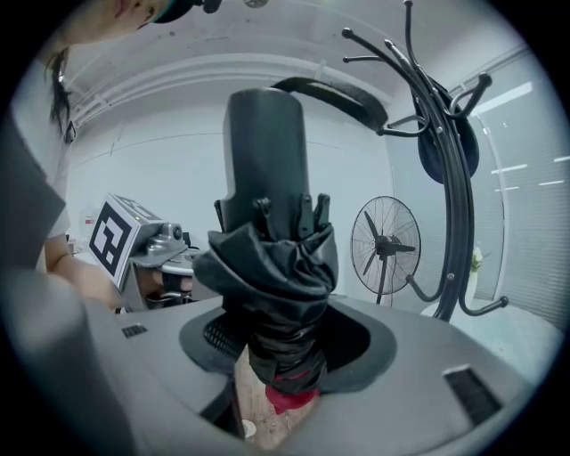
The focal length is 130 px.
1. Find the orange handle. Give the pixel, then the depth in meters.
I can't see the orange handle here.
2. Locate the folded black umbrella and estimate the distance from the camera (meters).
(272, 266), 0.064 m
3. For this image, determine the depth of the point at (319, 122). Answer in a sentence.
The distance between the camera and the point at (319, 122) comes out to 1.488 m.
